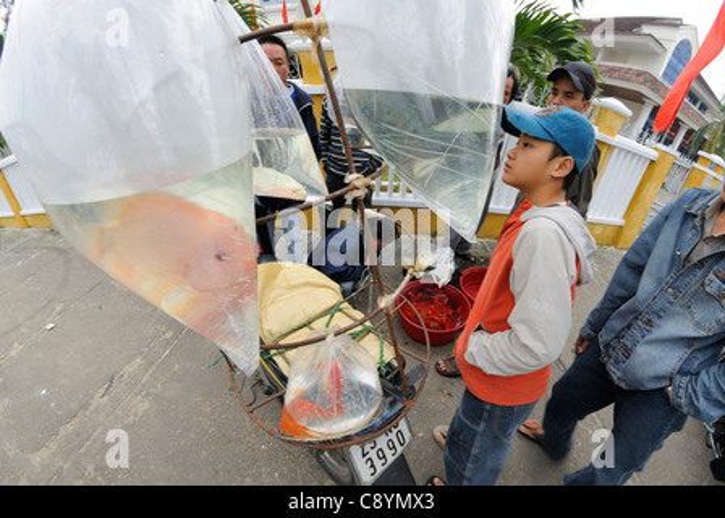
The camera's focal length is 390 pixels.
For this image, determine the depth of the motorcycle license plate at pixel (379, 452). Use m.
1.082

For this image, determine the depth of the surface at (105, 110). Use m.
0.517

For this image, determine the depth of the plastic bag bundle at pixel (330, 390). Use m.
0.946

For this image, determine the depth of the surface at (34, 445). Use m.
1.404

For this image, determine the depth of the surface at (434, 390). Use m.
1.598

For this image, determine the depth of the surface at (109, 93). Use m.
0.513

